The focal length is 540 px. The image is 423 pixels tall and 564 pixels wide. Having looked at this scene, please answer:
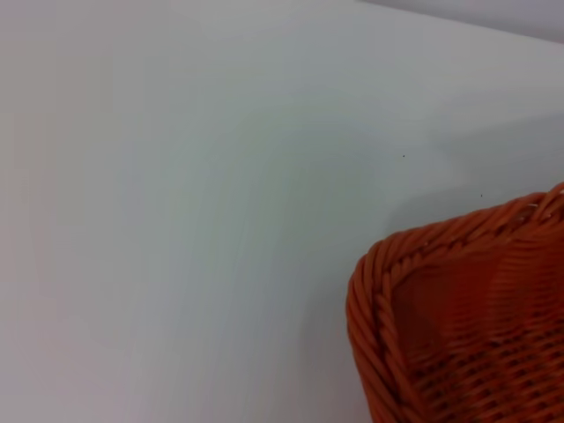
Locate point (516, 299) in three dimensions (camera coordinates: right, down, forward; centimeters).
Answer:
(12.7, 4.5, 28.6)

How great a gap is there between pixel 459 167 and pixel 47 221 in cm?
24.7

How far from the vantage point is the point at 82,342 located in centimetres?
25.7

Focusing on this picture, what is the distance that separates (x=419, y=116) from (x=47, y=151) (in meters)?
0.233

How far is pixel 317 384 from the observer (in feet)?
0.872

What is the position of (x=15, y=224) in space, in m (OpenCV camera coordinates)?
(-0.134, 0.005, 0.278)

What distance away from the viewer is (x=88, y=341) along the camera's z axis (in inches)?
10.14

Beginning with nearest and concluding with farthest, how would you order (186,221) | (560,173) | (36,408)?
(36,408), (186,221), (560,173)

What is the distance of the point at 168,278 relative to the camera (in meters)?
0.279

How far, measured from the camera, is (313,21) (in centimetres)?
39.1

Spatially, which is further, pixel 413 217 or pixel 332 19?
pixel 332 19

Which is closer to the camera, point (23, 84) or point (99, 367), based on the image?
point (99, 367)

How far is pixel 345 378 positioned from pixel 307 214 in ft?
0.307

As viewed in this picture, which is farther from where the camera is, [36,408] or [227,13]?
[227,13]

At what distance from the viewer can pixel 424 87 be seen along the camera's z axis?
37.5cm

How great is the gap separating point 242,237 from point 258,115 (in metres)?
0.088

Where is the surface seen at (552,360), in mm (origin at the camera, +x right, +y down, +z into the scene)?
(144, 77, 284)

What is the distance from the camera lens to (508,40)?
1.347ft

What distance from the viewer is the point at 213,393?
0.256 metres

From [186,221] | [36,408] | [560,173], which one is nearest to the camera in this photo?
[36,408]

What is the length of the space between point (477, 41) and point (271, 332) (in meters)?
0.276

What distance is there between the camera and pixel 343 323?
283 mm

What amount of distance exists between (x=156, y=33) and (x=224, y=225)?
14.8cm
